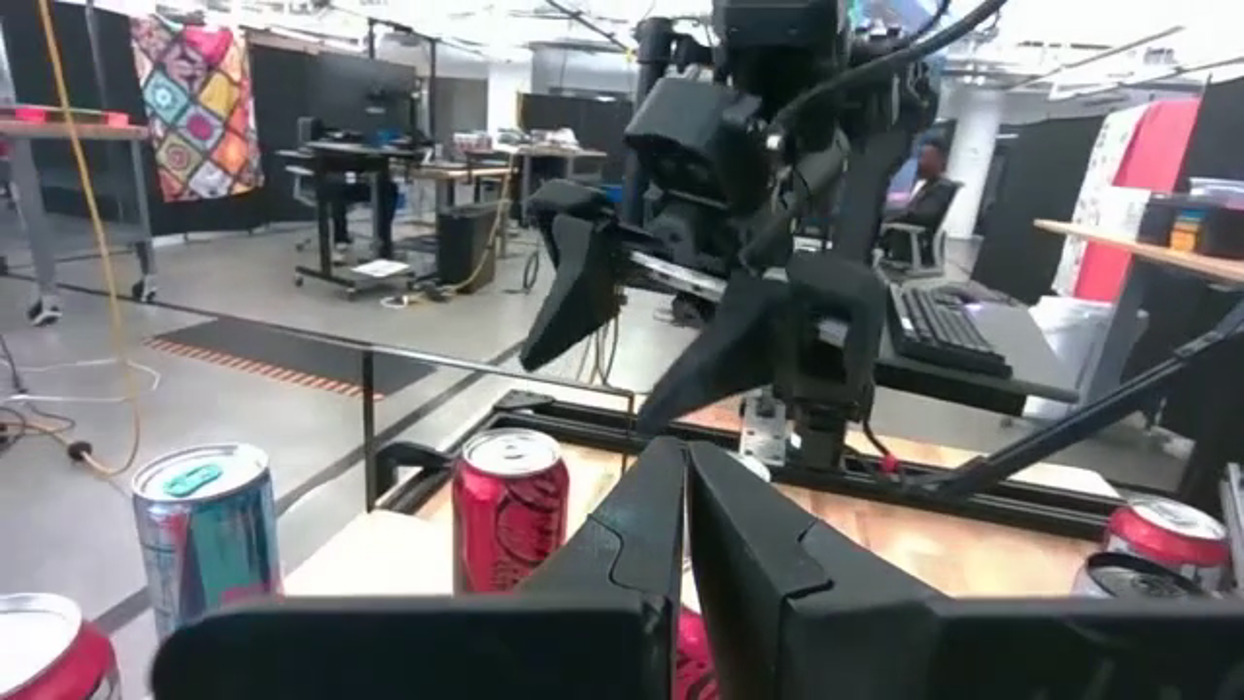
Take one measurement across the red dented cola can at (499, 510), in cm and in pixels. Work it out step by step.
Real size ≈ 6.2 cm
Edges: (453, 510), (566, 510)
Size in pixels = 566 − 453 = 113 px
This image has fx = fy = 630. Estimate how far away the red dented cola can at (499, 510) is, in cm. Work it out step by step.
Distance from the camera = focal length × real size ÷ size in pixels = 630 × 6.2 ÷ 113 = 34.6 cm
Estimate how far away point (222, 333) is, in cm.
325.5
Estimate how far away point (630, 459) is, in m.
0.709
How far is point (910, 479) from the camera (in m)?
0.680
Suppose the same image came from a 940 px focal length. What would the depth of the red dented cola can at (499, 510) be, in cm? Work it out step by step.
Distance from the camera = focal length × real size ÷ size in pixels = 940 × 6.2 ÷ 113 = 51.6 cm
